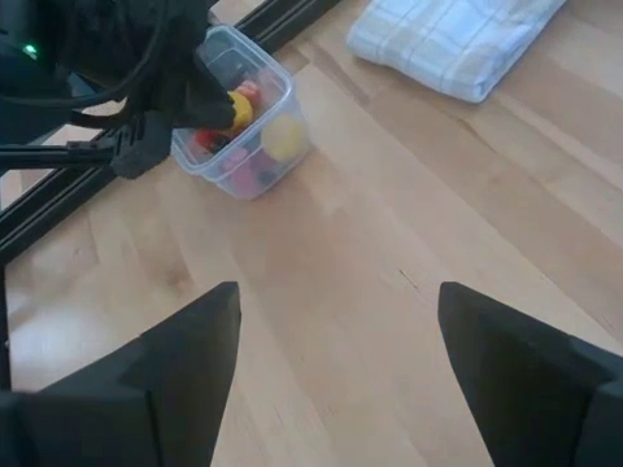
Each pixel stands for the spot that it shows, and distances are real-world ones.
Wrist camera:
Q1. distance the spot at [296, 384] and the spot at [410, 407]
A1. 3.4 inches

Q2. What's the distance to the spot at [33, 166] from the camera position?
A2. 18.7 inches

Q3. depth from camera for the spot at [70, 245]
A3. 20.2 inches

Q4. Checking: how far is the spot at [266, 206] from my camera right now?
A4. 16.3 inches

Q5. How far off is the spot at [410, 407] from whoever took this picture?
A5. 11.2 inches

